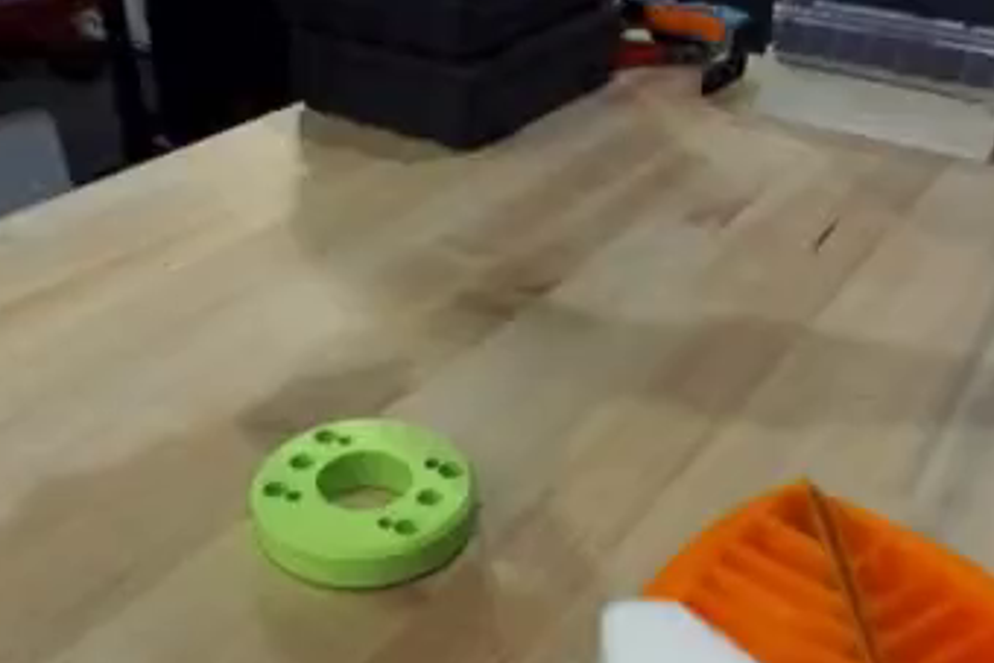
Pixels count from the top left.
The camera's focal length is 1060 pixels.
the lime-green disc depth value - 45.3 centimetres
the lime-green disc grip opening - 8.8 centimetres
